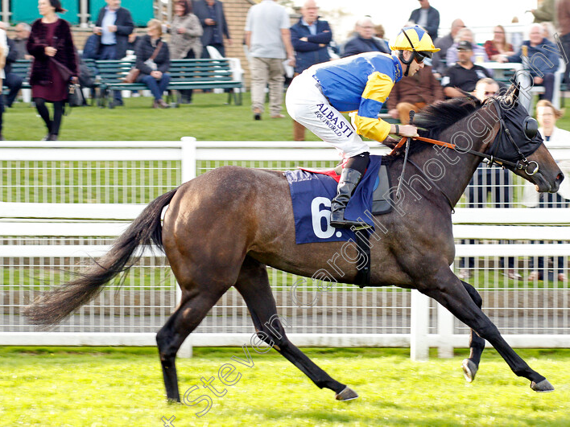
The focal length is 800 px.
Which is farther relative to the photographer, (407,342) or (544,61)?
(544,61)

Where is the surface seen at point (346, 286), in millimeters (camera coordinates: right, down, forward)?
(403, 480, 5203)

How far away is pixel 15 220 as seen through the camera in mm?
5279

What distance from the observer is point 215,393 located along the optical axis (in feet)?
13.9

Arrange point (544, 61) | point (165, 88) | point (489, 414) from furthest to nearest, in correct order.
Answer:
point (165, 88) > point (544, 61) > point (489, 414)

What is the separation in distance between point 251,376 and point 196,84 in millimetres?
8267

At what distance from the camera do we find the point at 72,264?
5.06 m

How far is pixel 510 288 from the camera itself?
491cm

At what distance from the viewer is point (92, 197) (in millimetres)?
5291

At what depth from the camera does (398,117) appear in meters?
7.71

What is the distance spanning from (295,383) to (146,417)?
0.96 meters

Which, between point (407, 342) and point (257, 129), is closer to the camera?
point (407, 342)

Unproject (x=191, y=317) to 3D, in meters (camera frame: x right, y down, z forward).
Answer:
(-0.47, 0.52, 3.96)

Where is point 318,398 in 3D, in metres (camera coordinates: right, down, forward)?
(0.18, 0.98, 4.20)

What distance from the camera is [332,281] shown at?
4163mm

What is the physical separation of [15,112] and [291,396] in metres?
8.89

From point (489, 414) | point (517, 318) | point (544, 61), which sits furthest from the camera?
point (544, 61)

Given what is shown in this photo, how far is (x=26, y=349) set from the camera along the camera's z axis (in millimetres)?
5305

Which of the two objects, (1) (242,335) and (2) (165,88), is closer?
(1) (242,335)

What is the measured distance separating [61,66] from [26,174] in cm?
328

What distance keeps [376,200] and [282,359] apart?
1.54m

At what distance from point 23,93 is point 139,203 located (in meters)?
8.89

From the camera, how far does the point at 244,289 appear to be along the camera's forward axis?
4315 mm
